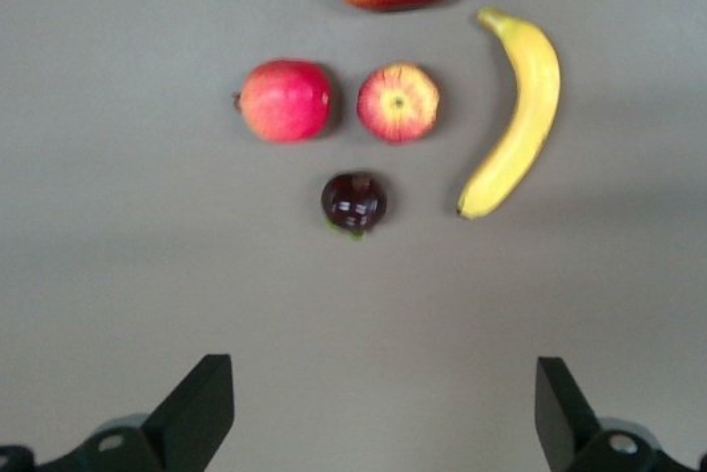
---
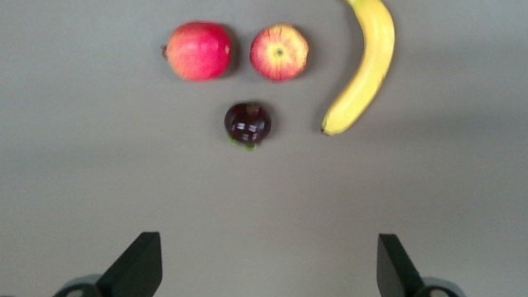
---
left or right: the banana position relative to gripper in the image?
right

